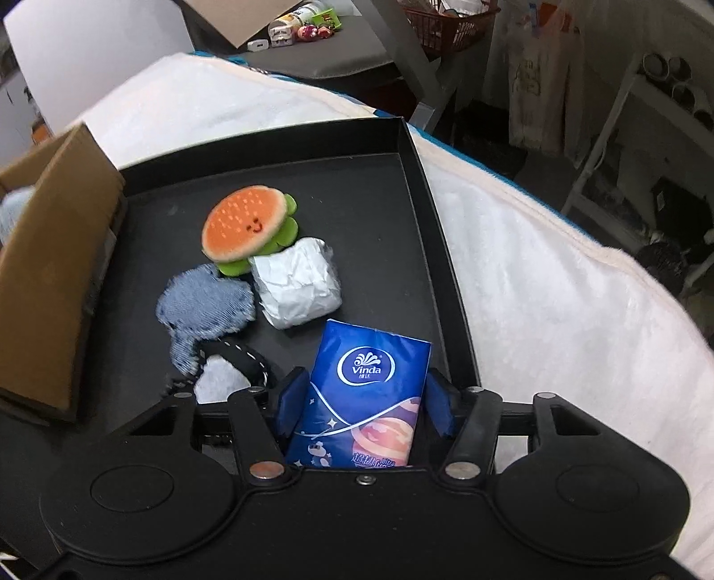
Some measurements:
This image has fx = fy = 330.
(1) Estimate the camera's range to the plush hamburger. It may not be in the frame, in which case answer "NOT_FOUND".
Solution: 175 millimeters
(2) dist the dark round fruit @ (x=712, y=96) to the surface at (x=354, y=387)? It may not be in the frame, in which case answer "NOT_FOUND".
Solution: NOT_FOUND
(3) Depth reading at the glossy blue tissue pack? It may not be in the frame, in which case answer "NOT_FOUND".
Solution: 123 millimeters
